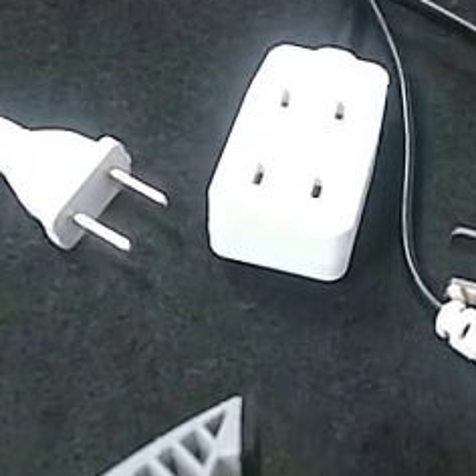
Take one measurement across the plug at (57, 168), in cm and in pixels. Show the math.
Actual size ≈ 1.9 cm
Edges: (21, 203), (88, 139)
Apparent size = √((88 − 21)² + (203 − 139)²) = 93 px
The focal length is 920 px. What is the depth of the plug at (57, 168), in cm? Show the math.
Depth = focal length × actual size ÷ apparent size = 920 × 1.9 ÷ 93 = 18.8 cm
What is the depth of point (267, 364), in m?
0.19
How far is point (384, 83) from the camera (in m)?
0.20
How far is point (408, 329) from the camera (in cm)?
19.2
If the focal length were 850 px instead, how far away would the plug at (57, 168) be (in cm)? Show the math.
Depth = focal length × actual size ÷ apparent size = 850 × 1.9 ÷ 93 = 17.4 cm
